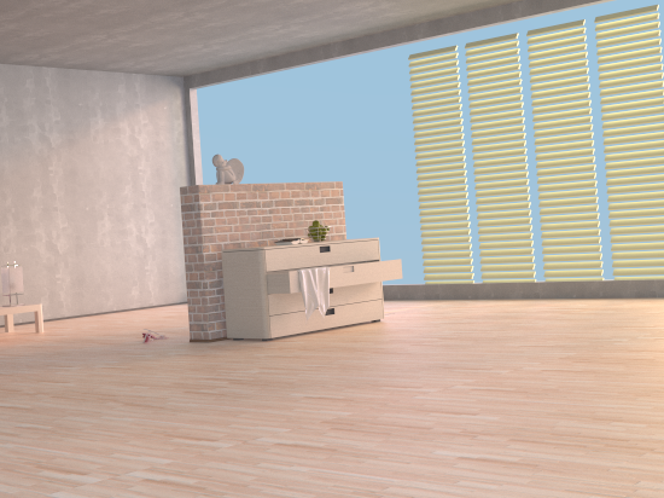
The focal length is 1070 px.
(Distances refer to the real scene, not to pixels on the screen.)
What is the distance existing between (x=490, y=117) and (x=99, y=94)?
167 inches

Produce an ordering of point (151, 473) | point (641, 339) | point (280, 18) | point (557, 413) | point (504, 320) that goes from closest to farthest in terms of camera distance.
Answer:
point (151, 473)
point (557, 413)
point (641, 339)
point (504, 320)
point (280, 18)

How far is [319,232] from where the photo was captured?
25.1 ft

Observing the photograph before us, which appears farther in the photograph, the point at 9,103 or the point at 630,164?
the point at 9,103

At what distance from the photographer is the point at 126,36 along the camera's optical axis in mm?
9275

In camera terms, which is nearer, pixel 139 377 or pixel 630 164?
pixel 139 377

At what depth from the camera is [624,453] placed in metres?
3.06

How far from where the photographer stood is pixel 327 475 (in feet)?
10.2

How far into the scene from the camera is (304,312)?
23.8 ft

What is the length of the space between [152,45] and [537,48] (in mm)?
3490

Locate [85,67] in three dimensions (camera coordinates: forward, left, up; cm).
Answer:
(1073, 245, 181)

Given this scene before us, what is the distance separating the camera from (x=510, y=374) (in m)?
4.77

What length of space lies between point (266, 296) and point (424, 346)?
1349 mm

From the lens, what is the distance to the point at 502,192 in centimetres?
901

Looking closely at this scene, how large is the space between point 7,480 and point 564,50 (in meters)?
6.31

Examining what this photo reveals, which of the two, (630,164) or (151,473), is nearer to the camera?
(151,473)

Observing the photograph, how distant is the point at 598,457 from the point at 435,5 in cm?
623

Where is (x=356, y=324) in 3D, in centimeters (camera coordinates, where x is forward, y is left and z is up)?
(774, -18, -54)

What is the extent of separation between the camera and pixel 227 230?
24.2ft

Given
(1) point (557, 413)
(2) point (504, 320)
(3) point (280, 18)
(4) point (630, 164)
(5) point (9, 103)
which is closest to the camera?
(1) point (557, 413)

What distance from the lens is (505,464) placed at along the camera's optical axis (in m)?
3.05

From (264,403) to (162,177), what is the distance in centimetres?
735

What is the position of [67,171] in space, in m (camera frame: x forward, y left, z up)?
(10.72, 2.61, 0.77)
